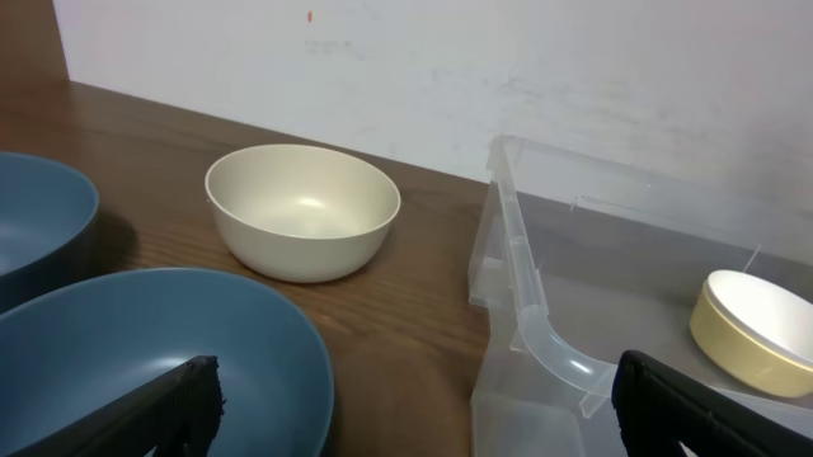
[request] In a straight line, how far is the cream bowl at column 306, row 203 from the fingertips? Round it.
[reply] roughly 37 centimetres
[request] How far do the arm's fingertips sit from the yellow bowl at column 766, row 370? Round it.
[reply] roughly 39 centimetres
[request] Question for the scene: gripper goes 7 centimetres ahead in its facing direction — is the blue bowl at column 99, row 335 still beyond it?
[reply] yes
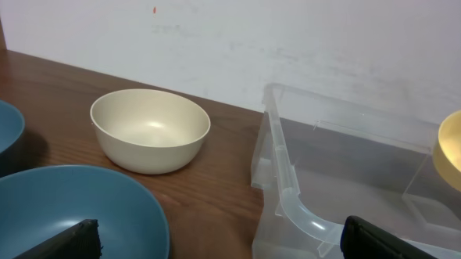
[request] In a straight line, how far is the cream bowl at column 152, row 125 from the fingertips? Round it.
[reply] roughly 37 centimetres
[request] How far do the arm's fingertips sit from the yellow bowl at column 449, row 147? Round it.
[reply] roughly 33 centimetres
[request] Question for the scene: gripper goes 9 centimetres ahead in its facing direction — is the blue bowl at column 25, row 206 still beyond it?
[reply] yes
